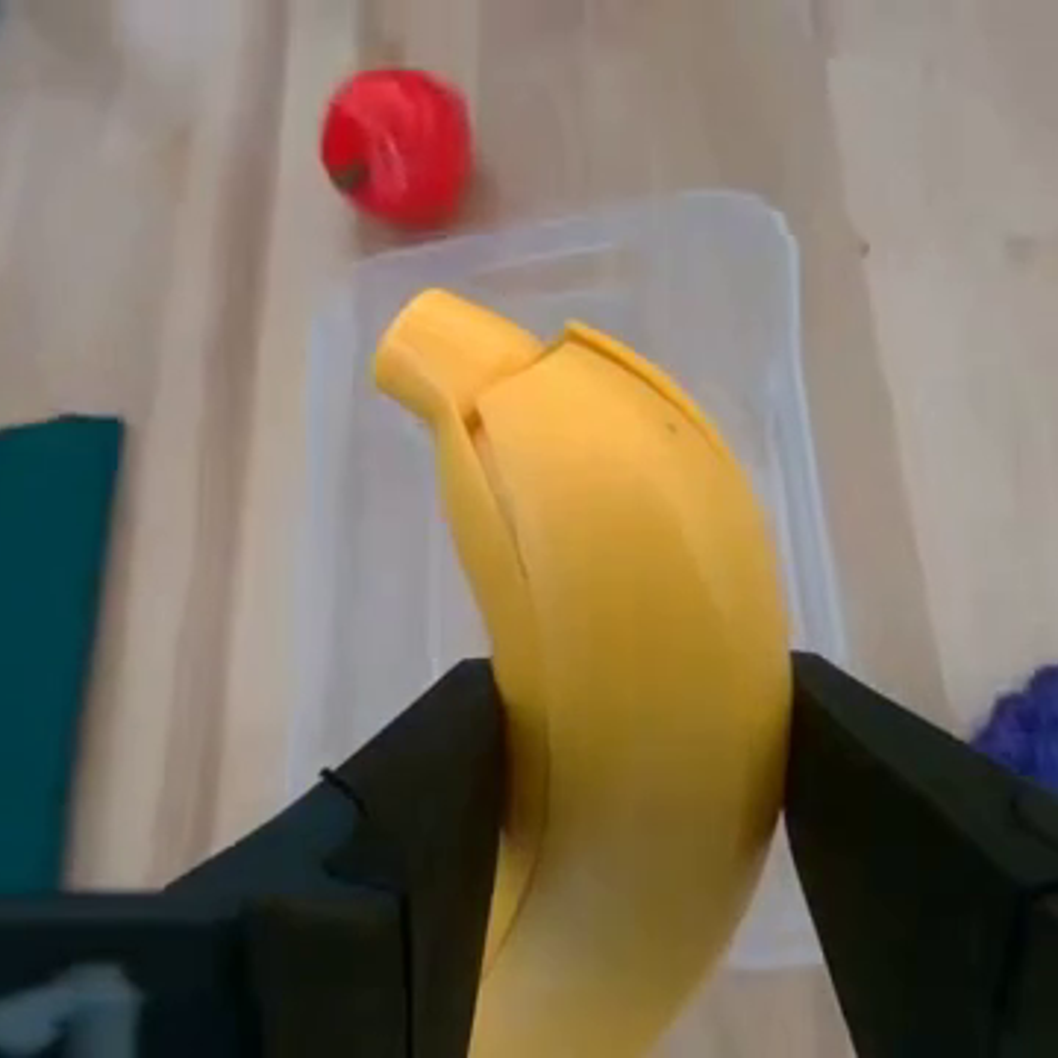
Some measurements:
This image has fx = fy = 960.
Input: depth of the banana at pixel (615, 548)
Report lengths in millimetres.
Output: 92
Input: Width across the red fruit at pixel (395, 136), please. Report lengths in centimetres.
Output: 5.5
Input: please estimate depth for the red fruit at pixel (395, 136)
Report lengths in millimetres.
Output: 350
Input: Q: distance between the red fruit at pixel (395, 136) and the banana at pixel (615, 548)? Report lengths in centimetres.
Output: 30.4
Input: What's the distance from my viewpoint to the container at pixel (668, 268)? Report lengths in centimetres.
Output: 35.5
